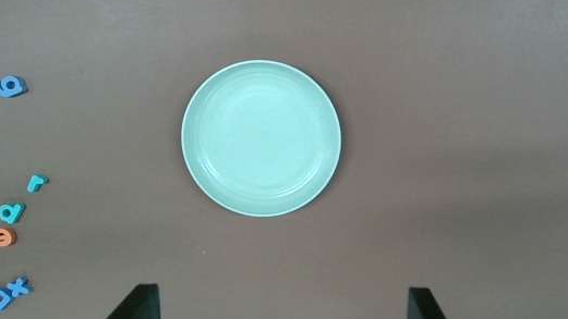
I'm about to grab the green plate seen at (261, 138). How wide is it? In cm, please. Around 20.1 cm
